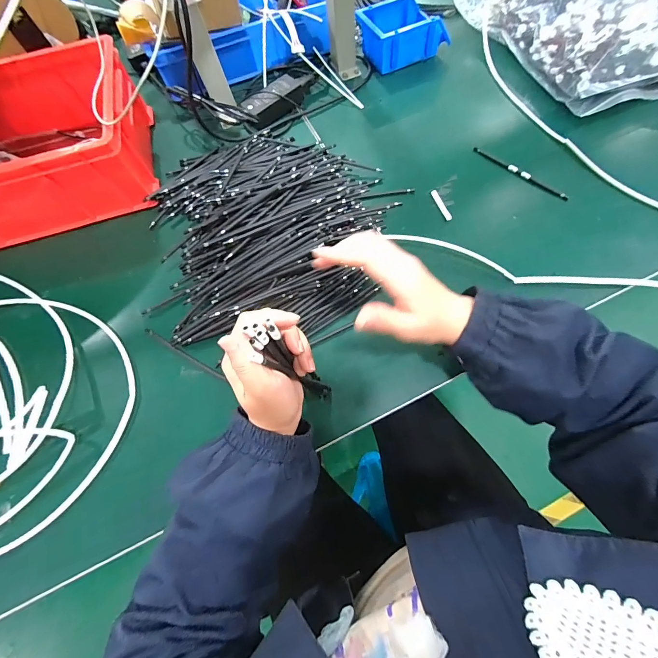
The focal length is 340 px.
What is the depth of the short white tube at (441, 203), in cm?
50.9
